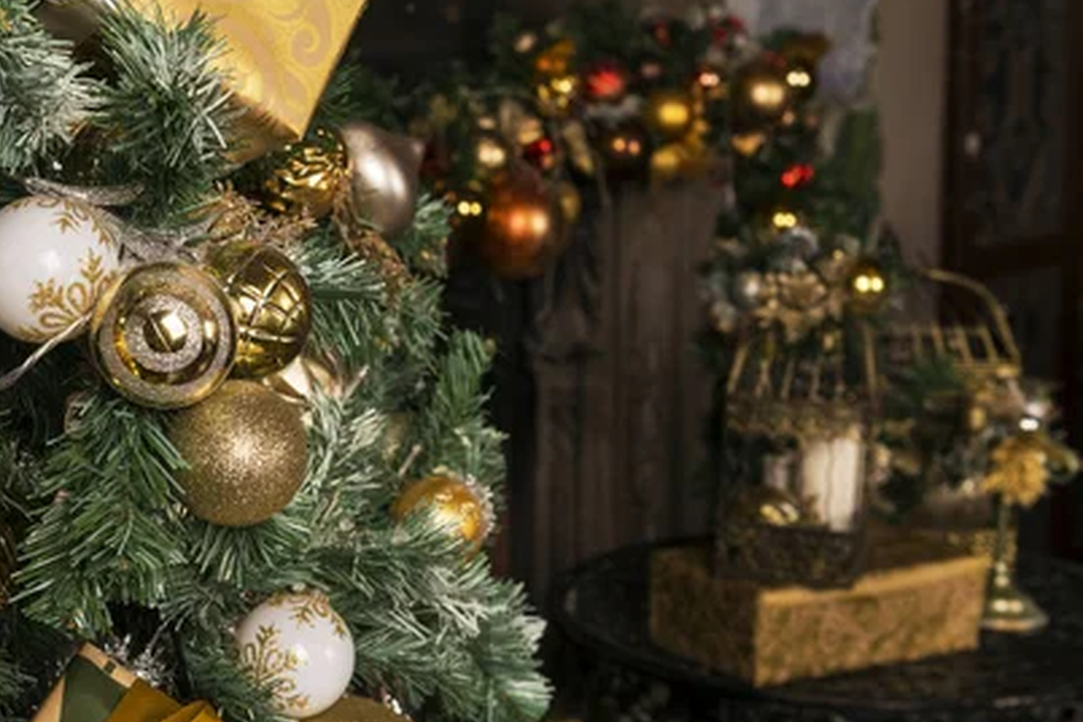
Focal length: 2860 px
the gold gift box near column 814, row 618 depth (from camera) (meters) = 2.48
more distant: the spot at pixel column 620, row 645 or the spot at pixel column 650, row 507 = spot at pixel column 650, row 507
the decorative lantern near column 798, row 459 range from camera (meters) = 2.50
dist the decorative lantern near column 798, row 459 to the spot at pixel column 650, row 507 (meters) = 0.75
greater camera distance (the spot at pixel column 577, row 373, the spot at pixel column 416, row 233) = spot at pixel column 577, row 373
